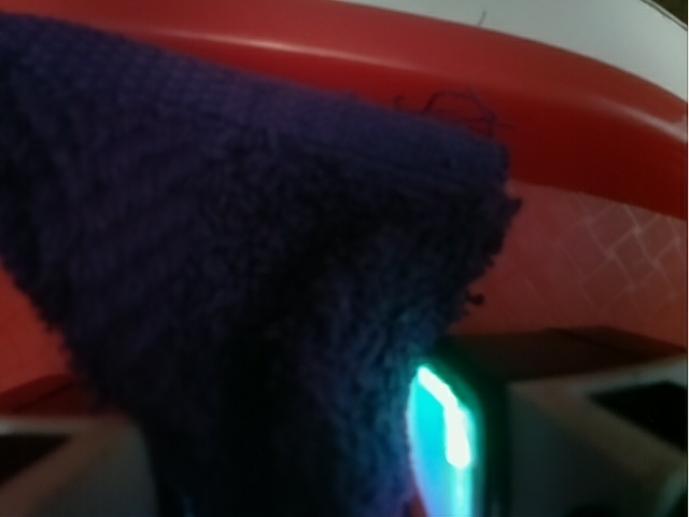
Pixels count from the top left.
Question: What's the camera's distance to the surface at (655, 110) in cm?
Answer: 6

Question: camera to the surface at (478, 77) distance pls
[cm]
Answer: 6

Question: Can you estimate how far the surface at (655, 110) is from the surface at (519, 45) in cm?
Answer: 3

